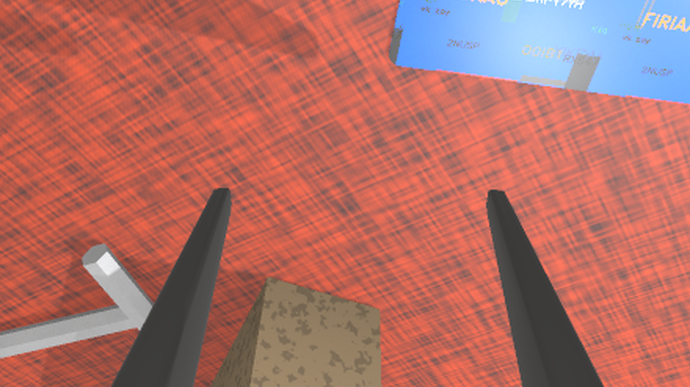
(1) Is the pointing axis of your fingers within 2 inches of the spot at pixel <24, 182>?
A: No B: Yes
Solution: A
(2) How deep is the hex key relative to the fingertips, in the gripper's pointing direction?
A: 1.5 inches B: 0.8 inches C: 0.4 inches
Solution: A
(3) The spot at pixel <24, 182> — how far ahead of the fingertips along the approach axis?
A: 2.6 inches B: 1.6 inches
Solution: B
(4) How far in front of the end effector tip, along its axis, is the spot at pixel <82, 118>?
A: 3.1 inches B: 1.6 inches
Solution: B
(5) Is the hex key positioned to the left or right of the gripper in this frame?
A: right B: left
Solution: B
(6) Is the spot at pixel <82, 118> leftward or rightward of the gripper?
A: left B: right
Solution: A
